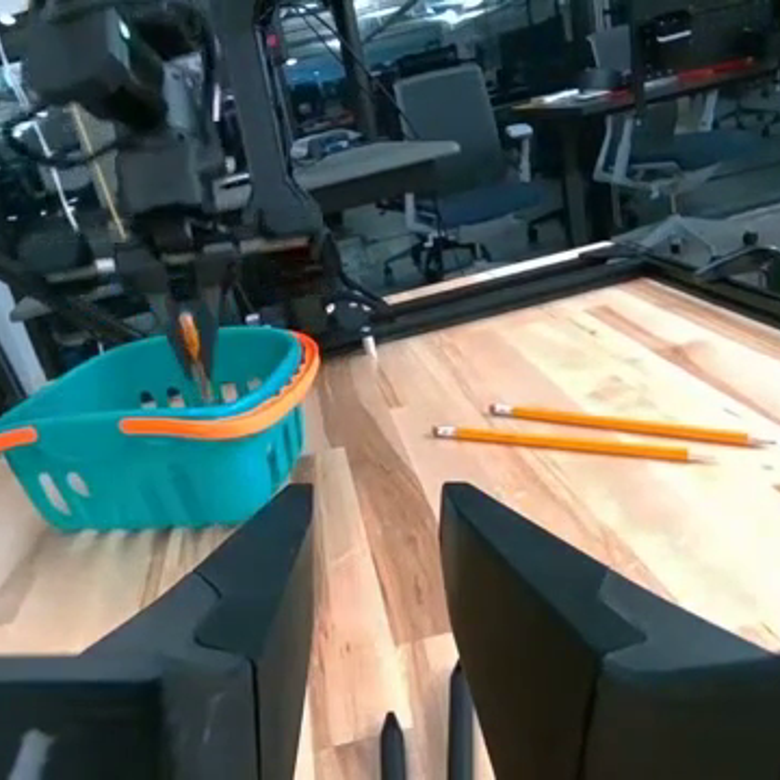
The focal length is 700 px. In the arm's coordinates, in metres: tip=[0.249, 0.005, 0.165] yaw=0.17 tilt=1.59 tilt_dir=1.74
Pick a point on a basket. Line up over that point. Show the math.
Basket: at (157, 436)
Going straight down, the gripper lands: below the picture
Gap right in the picture ≈ -0.139 m
Gap up in the picture ≈ 0.322 m
Picture right, in the arm's axes = (cos(yaw), sin(yaw)) = (cos(0.17), sin(0.17)) = (0.986, 0.169)
Picture up, in the arm's axes = (-sin(yaw), cos(yaw)) = (-0.169, 0.986)
Move = gap right × picture right + gap up × picture up = -0.139 × (0.986, 0.169) + 0.322 × (-0.169, 0.986) = (-0.191, 0.294) m
Goal = tip + move = (0.249, 0.005) + (-0.191, 0.294) = (0.058, 0.299) m
Distance to move = √((-0.191)² + 0.294²) = 0.351 m
Lined up to begin with (within 0.02 m)? 0.351 ≥ 0.02, so no
